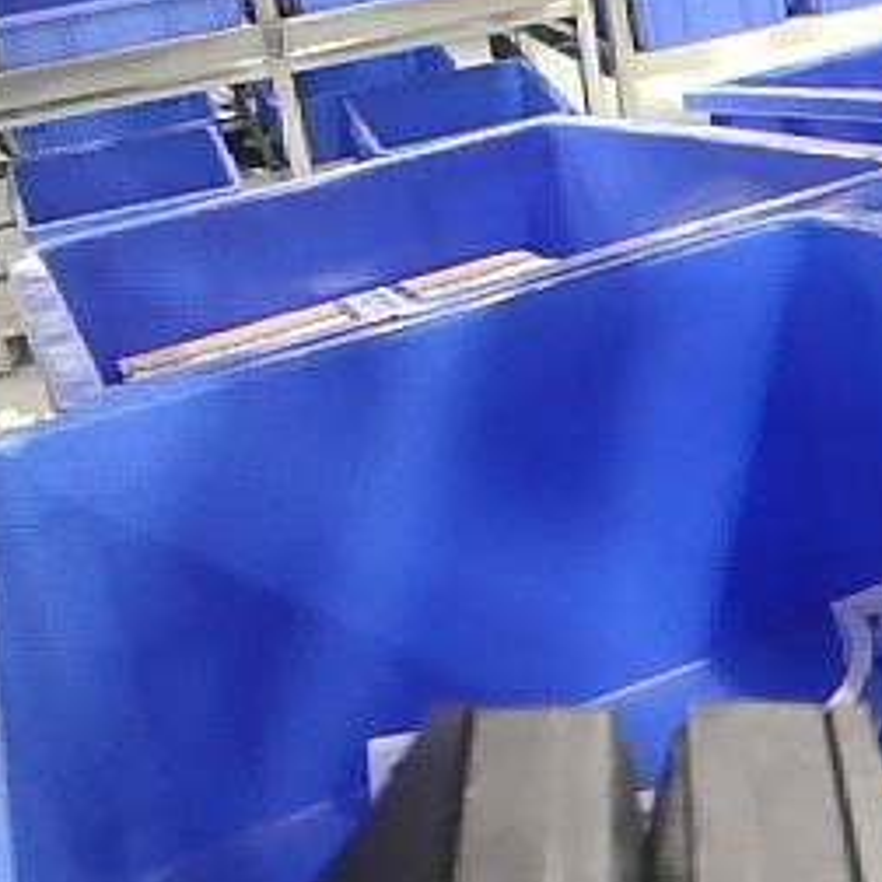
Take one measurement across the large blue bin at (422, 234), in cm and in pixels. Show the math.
True size ≈ 34.5 cm
Edges: (28, 328), (808, 143)
Size in the image = √((808 - 28)² + (328 - 143)²) = 802 px
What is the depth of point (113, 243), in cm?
97.6
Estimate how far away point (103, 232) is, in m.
0.975
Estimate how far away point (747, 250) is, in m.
0.627
